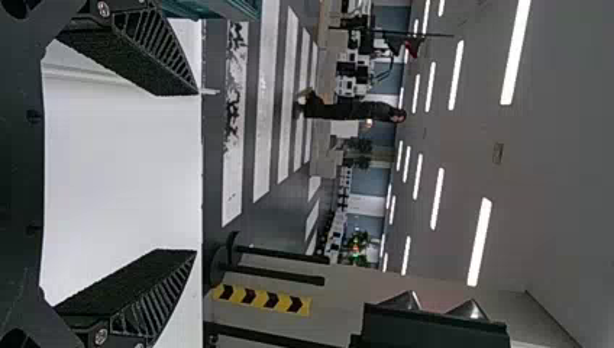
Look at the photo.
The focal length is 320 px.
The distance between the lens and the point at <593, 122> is 227.8 cm.
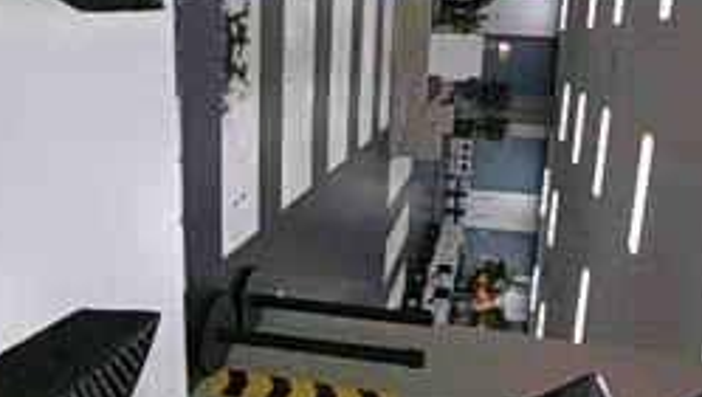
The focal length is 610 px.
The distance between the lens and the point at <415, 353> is 240.9 cm.
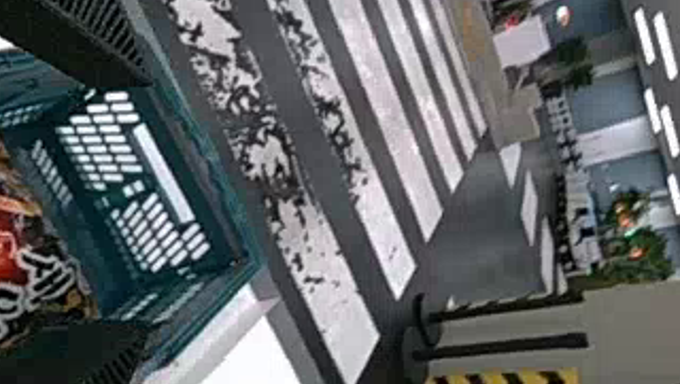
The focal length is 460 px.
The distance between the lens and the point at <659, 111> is 1122.4 cm.
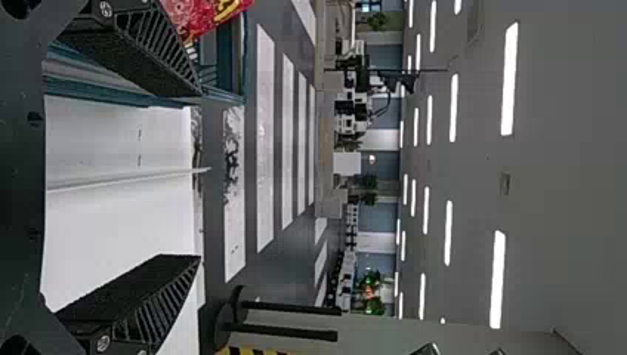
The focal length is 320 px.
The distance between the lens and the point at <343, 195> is 845.0 cm.
